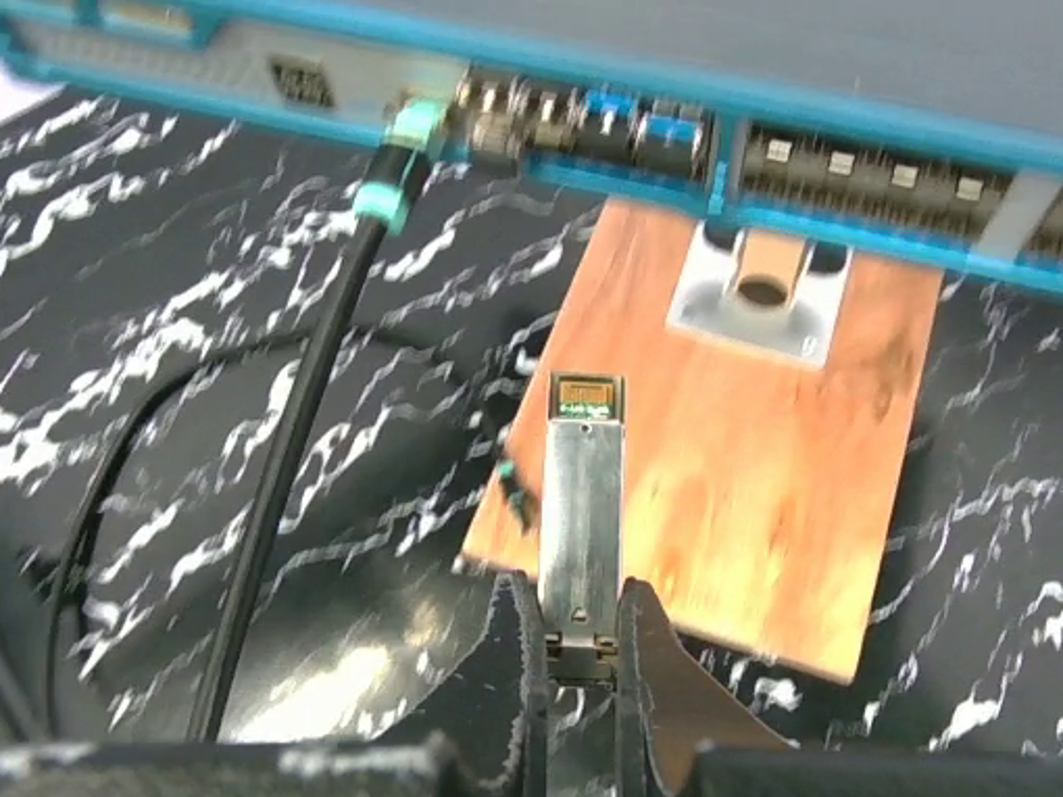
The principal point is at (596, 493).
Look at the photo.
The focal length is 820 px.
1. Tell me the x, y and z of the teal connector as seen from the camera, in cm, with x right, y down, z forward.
(-4.7, -8.2, 19.6)
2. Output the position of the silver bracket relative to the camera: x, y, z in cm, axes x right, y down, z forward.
(9.0, -10.8, 45.0)
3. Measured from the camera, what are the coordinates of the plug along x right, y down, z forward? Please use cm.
(-0.2, 0.0, 13.6)
